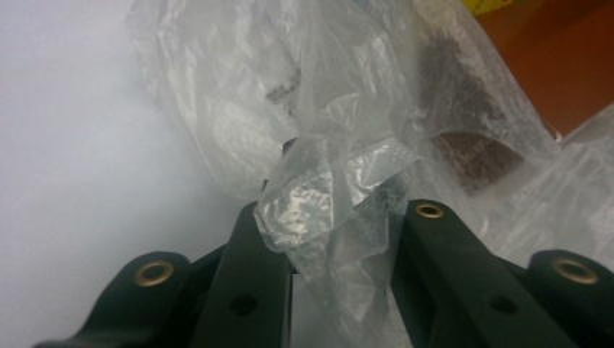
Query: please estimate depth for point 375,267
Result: The camera is 7.3 cm from point 375,267.
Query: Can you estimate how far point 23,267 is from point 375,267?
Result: 10.2 cm
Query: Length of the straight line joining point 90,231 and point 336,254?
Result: roughly 8.3 cm
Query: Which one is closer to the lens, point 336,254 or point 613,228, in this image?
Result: Point 336,254, it seems.
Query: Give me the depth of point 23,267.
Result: Approximately 9.2 cm.
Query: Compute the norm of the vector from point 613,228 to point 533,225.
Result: Somewhere around 3.4 cm.
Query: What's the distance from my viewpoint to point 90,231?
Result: Its depth is about 10.1 cm.
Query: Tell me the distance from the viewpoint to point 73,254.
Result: About 9.6 cm.
